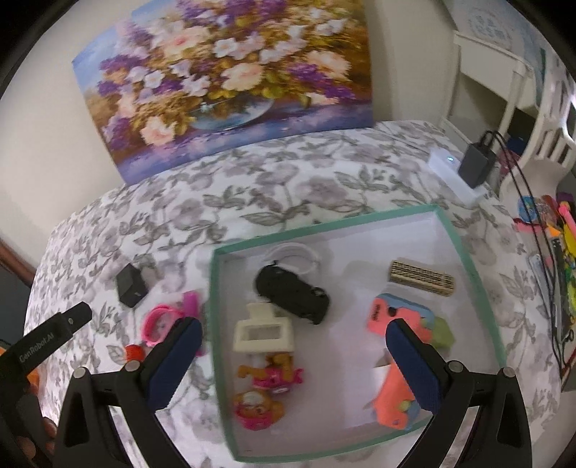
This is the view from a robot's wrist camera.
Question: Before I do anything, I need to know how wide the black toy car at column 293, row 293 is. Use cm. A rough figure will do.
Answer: I'd put it at 3 cm.

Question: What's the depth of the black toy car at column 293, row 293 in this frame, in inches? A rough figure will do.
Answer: Around 8 in.

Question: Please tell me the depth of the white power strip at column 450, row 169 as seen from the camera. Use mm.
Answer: About 275 mm from the camera.

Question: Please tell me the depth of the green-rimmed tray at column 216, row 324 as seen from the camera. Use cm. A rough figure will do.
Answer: I'd estimate 21 cm.

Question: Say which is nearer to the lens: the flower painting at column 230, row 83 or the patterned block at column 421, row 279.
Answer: The patterned block is closer.

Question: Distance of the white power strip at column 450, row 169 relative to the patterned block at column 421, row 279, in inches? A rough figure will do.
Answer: Close to 8 in.

